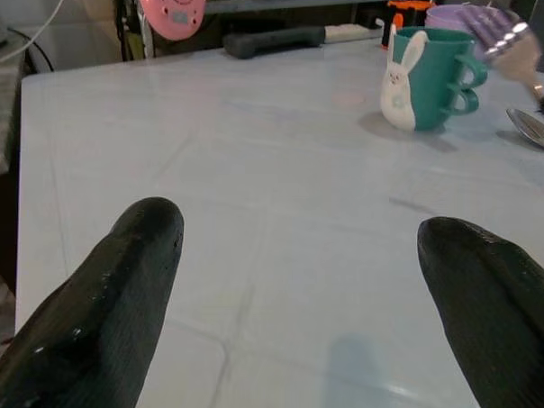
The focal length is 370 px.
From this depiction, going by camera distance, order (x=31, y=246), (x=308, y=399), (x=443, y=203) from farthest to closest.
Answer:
(x=443, y=203) → (x=31, y=246) → (x=308, y=399)

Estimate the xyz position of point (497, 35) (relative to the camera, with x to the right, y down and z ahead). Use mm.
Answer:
(206, -154, 326)

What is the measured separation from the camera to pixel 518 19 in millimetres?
322

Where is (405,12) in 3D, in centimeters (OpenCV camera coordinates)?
(25.2, -36.2, 67.4)

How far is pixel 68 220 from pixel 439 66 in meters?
0.341

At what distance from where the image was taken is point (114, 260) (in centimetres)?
6.8

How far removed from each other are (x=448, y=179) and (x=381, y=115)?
0.144 metres

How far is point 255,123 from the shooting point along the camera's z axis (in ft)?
1.354

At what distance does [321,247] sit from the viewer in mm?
242

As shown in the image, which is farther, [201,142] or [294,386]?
[201,142]

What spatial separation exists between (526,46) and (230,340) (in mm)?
347

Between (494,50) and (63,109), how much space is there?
1.616 feet

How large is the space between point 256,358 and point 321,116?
314 millimetres

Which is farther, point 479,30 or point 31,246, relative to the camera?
point 479,30

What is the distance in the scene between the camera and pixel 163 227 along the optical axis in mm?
87

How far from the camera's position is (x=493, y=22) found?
1.087 feet

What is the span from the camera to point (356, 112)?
1.426 feet

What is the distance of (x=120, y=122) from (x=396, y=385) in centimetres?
39.2

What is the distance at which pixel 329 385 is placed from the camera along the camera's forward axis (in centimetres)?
16.6

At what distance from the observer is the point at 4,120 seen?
1.431ft

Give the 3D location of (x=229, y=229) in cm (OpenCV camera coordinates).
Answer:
(-3.0, 1.8, 25.9)

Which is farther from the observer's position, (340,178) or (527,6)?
(527,6)

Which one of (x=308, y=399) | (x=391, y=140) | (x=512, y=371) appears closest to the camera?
(x=512, y=371)
